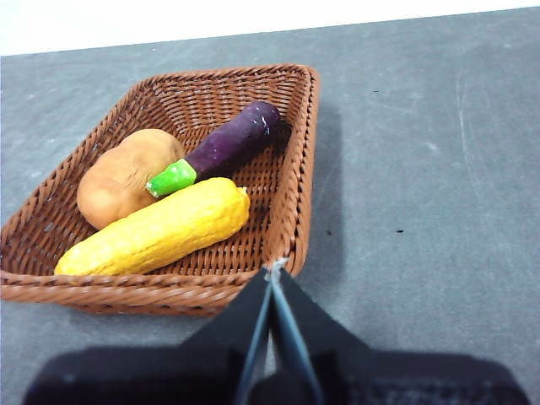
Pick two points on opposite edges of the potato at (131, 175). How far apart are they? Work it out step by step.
Actual span ≈ 8.7 cm
Edges: (81, 211), (179, 142)
Span in the image = √((179 - 81)² + (211 - 142)²) = 120 px
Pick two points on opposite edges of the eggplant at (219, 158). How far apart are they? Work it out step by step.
Actual span ≈ 3.3 cm
Edges: (204, 138), (230, 173)
Span in the image = √((230 - 204)² + (173 - 138)²) = 44 px
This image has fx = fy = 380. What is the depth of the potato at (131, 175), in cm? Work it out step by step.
Depth = focal length × actual span / span in the image = 380 × 8.7 / 120 = 27.5 cm
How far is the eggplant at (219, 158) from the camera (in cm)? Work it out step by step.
Depth = focal length × actual span / span in the image = 380 × 3.3 / 44 = 28.5 cm
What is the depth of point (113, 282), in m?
0.193
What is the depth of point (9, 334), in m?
0.253
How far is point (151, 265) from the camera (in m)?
0.249
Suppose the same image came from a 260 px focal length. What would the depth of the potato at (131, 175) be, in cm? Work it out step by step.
Depth = focal length × actual span / span in the image = 260 × 8.7 / 120 = 18.9 cm
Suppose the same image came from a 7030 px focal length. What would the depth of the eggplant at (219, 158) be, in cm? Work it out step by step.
Depth = focal length × actual span / span in the image = 7030 × 3.3 / 44 = 527.2 cm
